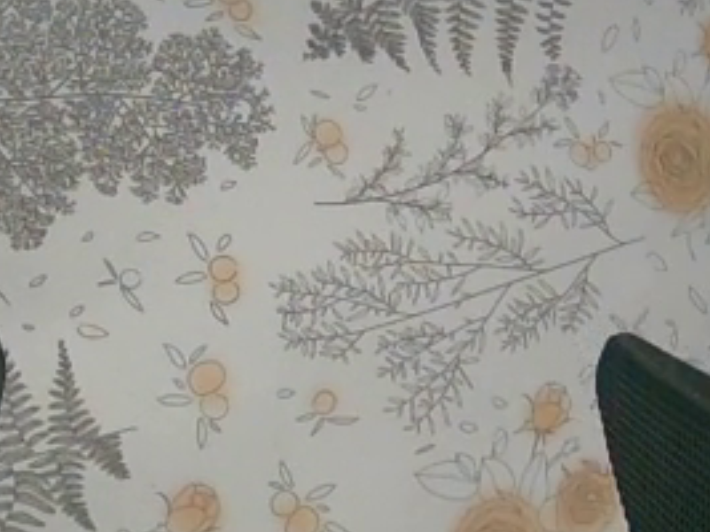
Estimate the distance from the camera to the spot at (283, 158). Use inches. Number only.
14.2
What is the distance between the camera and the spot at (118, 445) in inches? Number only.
13.2
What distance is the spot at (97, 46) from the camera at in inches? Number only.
13.2
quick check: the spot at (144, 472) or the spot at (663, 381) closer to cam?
spot at (663, 381)
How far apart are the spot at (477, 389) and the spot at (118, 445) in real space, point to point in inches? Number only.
5.2
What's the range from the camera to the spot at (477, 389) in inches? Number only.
15.2
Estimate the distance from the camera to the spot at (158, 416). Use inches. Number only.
13.4
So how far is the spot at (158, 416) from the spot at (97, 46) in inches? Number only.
4.8
